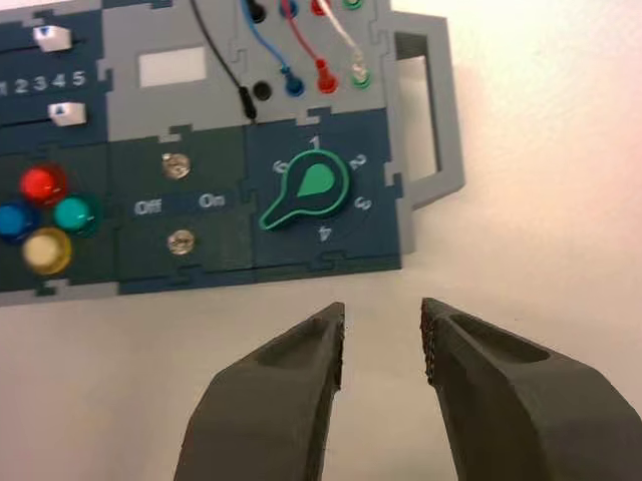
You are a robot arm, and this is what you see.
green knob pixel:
311,189
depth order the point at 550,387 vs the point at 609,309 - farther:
The point at 609,309.
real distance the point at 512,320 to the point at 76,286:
327 millimetres.
